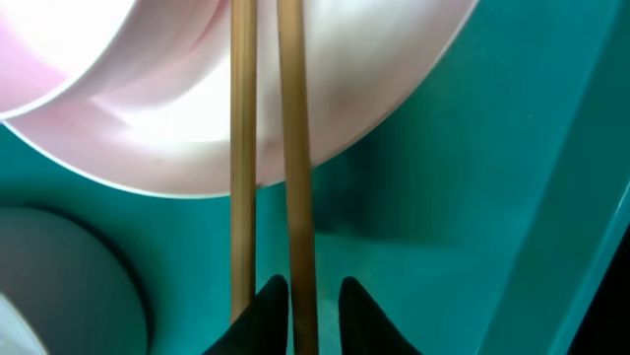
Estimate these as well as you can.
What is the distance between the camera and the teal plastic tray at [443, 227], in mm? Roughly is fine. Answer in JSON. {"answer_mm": 110}
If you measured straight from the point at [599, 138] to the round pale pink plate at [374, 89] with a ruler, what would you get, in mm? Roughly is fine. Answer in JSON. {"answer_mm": 67}
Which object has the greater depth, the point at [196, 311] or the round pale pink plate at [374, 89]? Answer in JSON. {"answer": "point at [196, 311]"}
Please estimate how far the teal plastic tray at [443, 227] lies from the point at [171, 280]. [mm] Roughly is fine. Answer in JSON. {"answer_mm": 110}
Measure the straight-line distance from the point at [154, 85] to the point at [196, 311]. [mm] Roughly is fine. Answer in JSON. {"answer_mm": 92}
